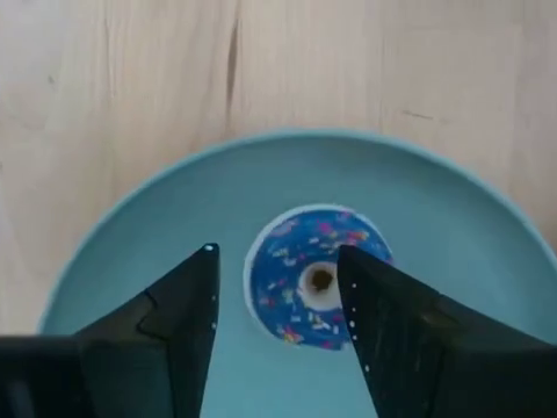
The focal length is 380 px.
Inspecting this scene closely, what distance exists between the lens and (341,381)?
0.463 feet

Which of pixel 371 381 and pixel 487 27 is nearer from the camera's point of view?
pixel 371 381

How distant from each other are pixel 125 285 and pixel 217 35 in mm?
90

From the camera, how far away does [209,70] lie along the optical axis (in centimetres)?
12.6

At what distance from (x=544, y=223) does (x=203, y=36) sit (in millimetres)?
137

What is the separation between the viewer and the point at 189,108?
0.127 metres

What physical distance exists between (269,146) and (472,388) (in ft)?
0.268

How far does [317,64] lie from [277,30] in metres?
0.017

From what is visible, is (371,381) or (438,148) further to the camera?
(438,148)

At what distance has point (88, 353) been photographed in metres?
0.034

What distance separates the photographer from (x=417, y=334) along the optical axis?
7.1 cm

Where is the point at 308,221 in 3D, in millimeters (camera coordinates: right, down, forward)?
(9, 4, 116)

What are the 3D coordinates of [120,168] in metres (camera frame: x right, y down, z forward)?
(-0.056, -0.014, 0.127)

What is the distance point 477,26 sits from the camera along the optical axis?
0.431 feet

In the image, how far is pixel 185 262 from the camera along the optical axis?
0.305 feet

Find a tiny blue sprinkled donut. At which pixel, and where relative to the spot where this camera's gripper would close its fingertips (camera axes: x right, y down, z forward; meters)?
[315, 276], offset (0.011, 0.003, 0.008)

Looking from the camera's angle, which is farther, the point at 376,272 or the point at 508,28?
the point at 508,28

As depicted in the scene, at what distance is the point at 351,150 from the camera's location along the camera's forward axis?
123mm
